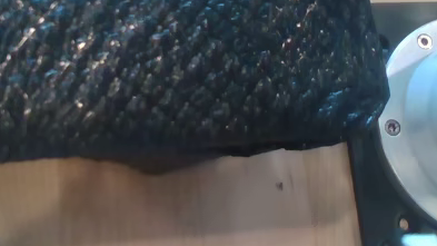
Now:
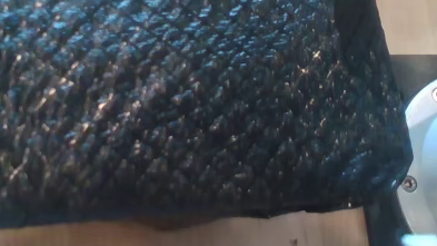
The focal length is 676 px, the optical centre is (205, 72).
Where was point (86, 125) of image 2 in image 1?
[66, 63]
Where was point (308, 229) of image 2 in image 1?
[293, 174]
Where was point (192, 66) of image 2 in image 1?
[171, 6]
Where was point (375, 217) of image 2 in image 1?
[359, 162]
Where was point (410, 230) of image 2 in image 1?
[393, 173]
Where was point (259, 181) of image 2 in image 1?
[237, 118]
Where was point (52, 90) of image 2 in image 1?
[32, 30]
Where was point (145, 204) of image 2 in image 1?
[124, 140]
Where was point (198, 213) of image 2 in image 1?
[177, 149]
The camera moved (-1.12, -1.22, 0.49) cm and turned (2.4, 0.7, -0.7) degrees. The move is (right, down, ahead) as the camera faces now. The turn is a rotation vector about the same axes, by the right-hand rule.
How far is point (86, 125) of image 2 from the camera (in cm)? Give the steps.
Match in image 1: (66, 63)
Lens distortion: small
Corrected for the turn = (66, 63) rotated by (-2.4, -0.7, 0.7) degrees = (57, 90)
Parallax in y = 90 - 125 = -35 px
Pixels from centre = 90 - 72 = 18 px
Depth = (focal length * move down - pixels from centre * move ahead) / parallax = (676 * (-1.22) - 18 * 0.49) / (-35) = (-824.72 - 8.82) / (-35) = -833.54 / (-35) = 23.8 cm
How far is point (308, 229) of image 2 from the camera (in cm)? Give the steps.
Match in image 1: (293, 174)
Lens distortion: small
Corrected for the turn = (293, 174) rotated by (-2.4, -0.7, 0.7) degrees = (284, 204)
Parallax in y = 204 - 229 = -25 px
Pixels from centre = 204 - 72 = 132 px
Depth = (focal length * move down - pixels from centre * move ahead) / parallax = (676 * (-1.22) - 132 * 0.49) / (-25) = (-824.72 - 64.68) / (-25) = -889.4 / (-25) = 35.6 cm
